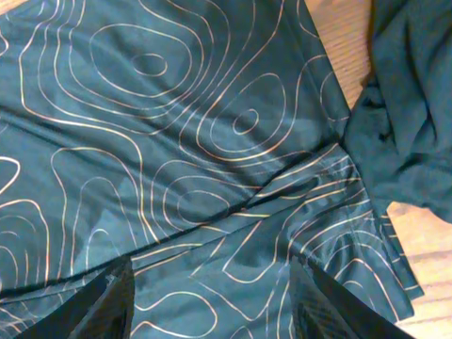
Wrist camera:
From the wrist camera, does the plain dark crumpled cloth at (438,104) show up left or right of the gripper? Right.
